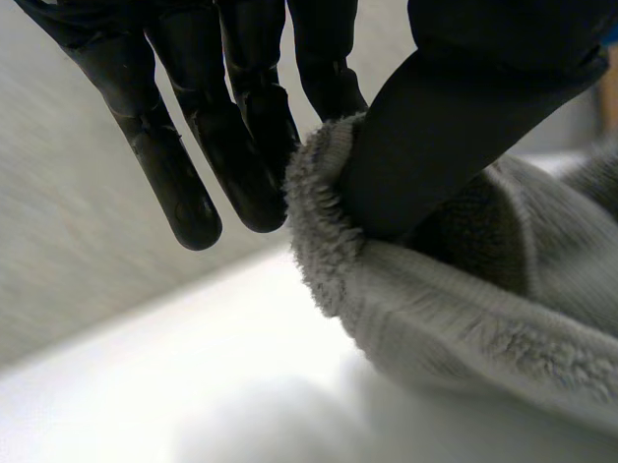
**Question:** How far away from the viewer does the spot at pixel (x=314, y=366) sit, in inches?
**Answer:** 12.9 inches

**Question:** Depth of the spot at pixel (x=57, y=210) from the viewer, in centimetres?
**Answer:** 51.9 centimetres

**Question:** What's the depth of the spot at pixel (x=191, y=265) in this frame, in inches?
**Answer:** 23.9 inches

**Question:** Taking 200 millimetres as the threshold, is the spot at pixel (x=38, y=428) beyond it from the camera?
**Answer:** yep

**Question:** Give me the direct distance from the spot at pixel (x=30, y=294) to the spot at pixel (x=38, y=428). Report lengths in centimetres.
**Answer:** 20.9 centimetres

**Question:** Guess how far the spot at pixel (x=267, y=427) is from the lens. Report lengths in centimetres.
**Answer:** 27.8 centimetres

